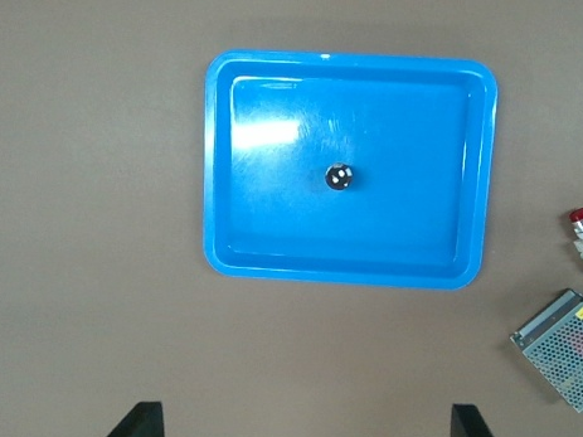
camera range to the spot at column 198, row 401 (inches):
25.7
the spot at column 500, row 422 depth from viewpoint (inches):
23.7
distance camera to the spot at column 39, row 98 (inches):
25.0
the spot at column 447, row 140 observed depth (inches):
22.7
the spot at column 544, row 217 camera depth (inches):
22.4
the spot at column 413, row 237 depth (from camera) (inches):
23.4
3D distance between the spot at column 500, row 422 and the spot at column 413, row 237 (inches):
10.8
